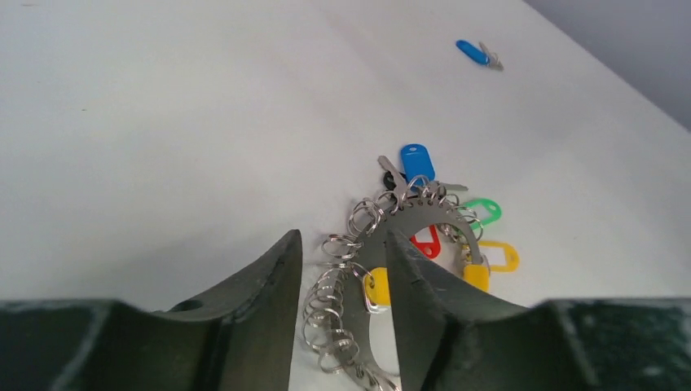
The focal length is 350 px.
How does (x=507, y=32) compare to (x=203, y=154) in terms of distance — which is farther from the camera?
(x=507, y=32)

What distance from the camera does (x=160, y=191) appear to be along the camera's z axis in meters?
0.212

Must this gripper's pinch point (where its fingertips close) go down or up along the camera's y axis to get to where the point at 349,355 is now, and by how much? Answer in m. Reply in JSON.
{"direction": "down", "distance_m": 0.069}

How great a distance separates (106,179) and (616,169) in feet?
1.557

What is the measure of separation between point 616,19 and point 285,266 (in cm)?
70.3

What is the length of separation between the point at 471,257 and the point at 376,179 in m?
0.088

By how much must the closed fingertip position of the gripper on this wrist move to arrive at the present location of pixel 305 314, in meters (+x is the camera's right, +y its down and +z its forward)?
(-0.022, 0.048, 0.049)

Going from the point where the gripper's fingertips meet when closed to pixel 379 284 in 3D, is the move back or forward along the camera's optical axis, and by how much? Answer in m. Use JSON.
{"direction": "forward", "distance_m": 0.069}

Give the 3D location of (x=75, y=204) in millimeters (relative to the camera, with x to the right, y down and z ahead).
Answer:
(-151, 4, 192)

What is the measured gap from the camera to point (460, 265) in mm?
246

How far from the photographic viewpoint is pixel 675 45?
517 millimetres

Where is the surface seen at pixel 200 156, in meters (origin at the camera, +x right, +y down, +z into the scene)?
(-0.098, -0.028, 0.234)

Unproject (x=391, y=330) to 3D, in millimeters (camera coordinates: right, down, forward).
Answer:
(26, 78, 208)

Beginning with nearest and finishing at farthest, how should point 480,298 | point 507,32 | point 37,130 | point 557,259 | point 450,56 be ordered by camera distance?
point 480,298
point 37,130
point 557,259
point 450,56
point 507,32

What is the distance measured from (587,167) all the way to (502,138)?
0.104 m

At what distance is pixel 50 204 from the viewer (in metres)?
0.189

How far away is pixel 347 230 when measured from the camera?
237mm

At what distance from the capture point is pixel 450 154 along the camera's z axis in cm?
31.3

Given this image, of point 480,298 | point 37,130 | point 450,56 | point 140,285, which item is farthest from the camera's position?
point 450,56

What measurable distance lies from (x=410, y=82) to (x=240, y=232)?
236mm

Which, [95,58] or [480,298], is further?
[95,58]

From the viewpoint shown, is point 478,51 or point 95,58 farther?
point 478,51

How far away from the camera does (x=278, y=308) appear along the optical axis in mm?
89

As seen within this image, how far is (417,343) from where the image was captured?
0.077 m

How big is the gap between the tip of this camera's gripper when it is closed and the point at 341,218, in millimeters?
91

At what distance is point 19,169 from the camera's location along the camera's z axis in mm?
194

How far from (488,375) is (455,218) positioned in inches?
8.44
